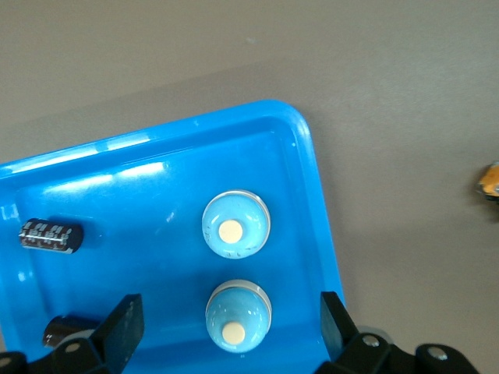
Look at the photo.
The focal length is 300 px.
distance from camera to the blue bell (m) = 0.265
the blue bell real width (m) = 0.061
